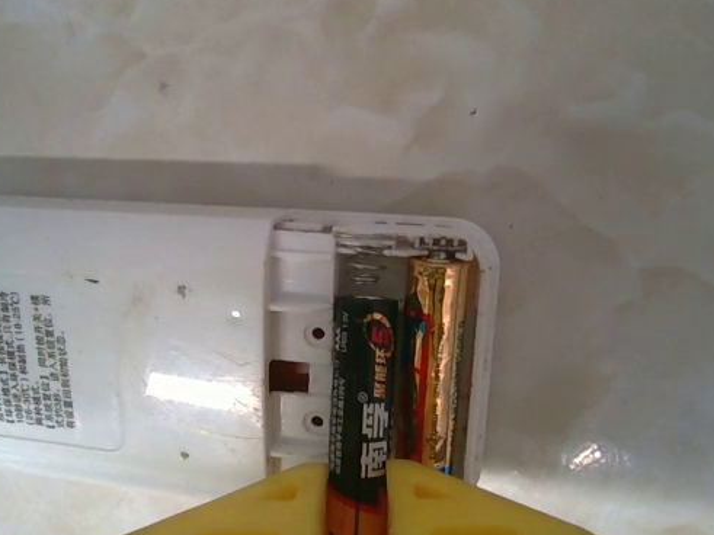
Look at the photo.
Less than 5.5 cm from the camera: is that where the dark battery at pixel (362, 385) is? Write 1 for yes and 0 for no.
0
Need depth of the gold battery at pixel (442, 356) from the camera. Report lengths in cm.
9.1 cm
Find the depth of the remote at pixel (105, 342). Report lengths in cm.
9.6 cm
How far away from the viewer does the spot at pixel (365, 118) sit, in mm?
100 mm
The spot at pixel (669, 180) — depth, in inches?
3.7 in
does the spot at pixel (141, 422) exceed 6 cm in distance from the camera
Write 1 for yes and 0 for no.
1
